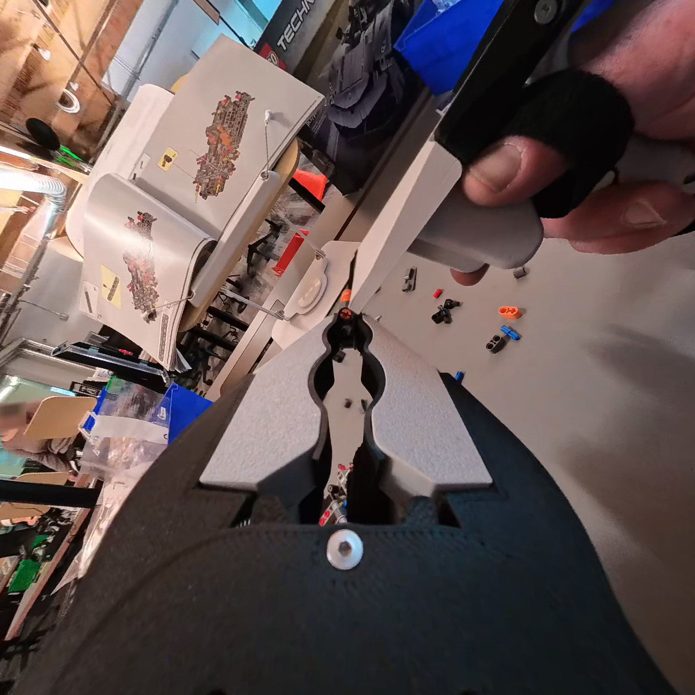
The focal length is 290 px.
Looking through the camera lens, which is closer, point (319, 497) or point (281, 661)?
point (281, 661)

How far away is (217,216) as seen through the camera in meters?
0.402

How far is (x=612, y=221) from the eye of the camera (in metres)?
0.117

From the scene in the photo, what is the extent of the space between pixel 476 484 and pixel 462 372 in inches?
8.12

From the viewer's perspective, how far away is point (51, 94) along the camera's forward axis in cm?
438.0

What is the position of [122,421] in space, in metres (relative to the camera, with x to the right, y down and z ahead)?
(-0.341, 0.112, 0.441)

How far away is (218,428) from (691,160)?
0.600ft

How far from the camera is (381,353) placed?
0.340 feet

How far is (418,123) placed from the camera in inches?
20.77

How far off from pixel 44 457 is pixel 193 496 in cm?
294.0

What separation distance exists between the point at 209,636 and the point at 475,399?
0.076 metres

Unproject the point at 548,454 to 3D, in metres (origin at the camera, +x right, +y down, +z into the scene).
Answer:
(0.129, 0.069, 0.188)

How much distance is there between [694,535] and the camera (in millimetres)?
135

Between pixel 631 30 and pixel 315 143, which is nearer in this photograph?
pixel 631 30

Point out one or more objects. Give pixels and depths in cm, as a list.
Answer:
- orange link (510, 311): 23.9 cm
- open instruction booklet (225, 150): 40.2 cm
- small orange pin (346, 295): 13.4 cm

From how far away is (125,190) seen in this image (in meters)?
0.406

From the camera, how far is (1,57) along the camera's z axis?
11.279 ft

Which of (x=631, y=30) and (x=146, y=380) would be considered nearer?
(x=631, y=30)
